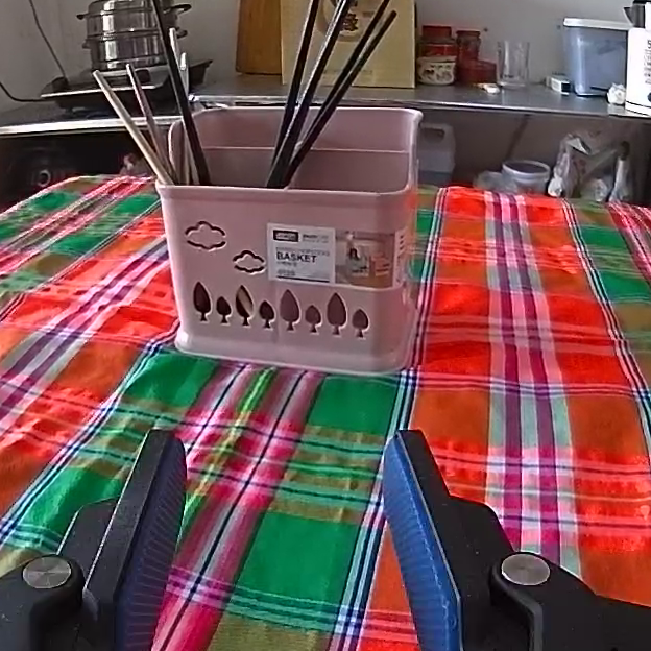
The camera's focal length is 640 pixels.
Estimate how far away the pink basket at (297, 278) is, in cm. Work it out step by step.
True size ≈ 14.4 cm
Edge pixels: (167, 238), (413, 240)
Size in the image = √((413 − 167)² + (240 − 238)²) = 246 px
Distance from the camera = focal length × true size ÷ size in the image = 640 × 14.4 ÷ 246 = 37.5 cm
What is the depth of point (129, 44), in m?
1.48
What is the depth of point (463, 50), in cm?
153.4
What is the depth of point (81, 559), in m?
0.08
